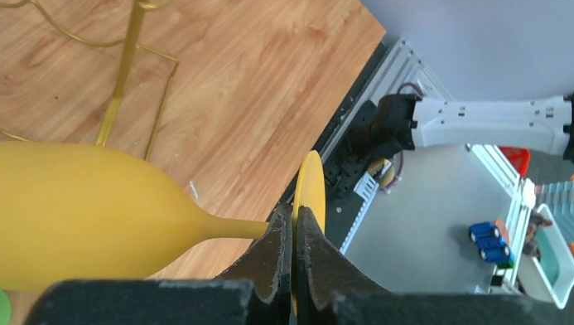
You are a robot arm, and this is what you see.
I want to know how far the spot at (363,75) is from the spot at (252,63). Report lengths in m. 0.251
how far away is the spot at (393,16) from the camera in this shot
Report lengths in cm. 78.5
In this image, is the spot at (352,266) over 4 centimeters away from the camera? Yes
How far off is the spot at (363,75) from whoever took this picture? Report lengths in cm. 72.7
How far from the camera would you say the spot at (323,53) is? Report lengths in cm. 67.6
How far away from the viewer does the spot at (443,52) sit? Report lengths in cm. 78.6
